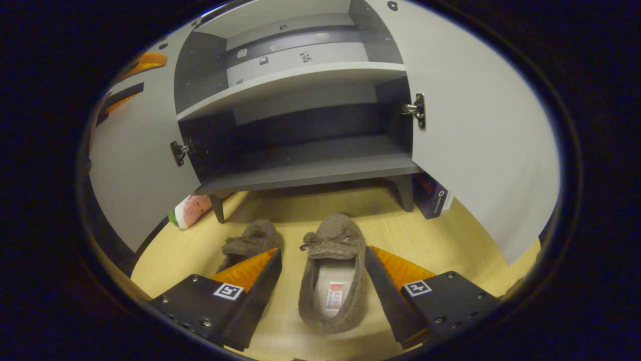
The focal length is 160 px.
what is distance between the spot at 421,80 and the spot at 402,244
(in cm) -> 30 cm
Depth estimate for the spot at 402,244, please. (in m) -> 0.24 m
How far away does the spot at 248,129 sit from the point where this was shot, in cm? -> 51 cm
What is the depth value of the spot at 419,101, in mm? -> 180 mm
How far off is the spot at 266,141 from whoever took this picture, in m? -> 0.53 m
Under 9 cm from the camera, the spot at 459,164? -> No
